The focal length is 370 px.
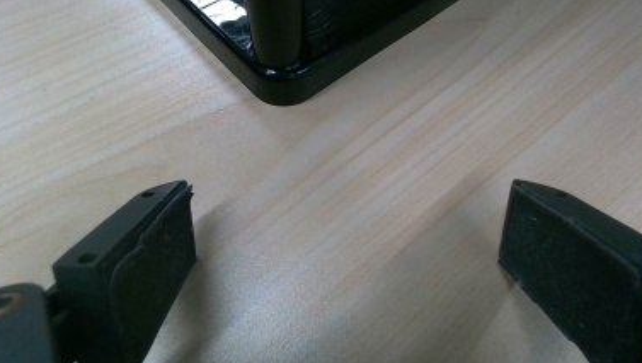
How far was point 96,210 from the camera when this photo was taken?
10.4cm

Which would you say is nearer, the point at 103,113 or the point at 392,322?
the point at 392,322

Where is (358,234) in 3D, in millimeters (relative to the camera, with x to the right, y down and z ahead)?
(10, 15, 104)

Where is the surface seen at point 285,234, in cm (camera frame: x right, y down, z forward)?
(-1.0, 1.5, 10.4)

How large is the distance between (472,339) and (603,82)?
0.104m

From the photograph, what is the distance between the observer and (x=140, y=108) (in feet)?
0.397

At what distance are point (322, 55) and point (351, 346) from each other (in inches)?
3.38

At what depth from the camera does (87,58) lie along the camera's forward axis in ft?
0.427

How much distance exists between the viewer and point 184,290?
0.097m

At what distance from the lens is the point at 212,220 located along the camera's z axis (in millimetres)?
105

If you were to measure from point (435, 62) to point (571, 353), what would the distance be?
97 mm

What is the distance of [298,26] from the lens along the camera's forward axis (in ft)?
0.350

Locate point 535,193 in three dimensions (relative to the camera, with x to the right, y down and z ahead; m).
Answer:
(0.046, 0.003, 0.080)

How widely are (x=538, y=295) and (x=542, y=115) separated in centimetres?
7.0

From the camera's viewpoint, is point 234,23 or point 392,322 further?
point 234,23

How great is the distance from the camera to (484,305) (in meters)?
0.097

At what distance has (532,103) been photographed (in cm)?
12.6

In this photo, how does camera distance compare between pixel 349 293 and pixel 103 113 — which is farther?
pixel 103 113

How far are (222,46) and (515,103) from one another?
0.331ft

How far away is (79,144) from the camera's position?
0.114m
